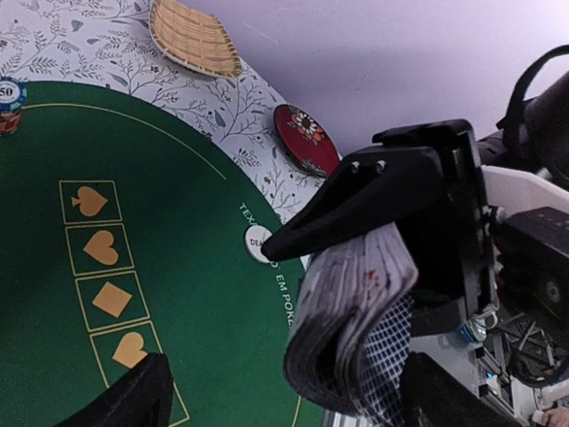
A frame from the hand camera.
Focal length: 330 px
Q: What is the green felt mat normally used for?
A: Playing poker
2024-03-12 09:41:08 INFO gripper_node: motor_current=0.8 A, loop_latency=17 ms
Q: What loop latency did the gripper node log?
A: The gripper node logged a loop latency of 17 ms.
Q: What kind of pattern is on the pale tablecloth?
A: Leafy branches
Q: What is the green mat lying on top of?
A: A patterned white cloth
Q: Is it the wicker basket located at (193, 36) or the point at (479, 167) that's farther from the camera?
A: wicker basket located at (193, 36)
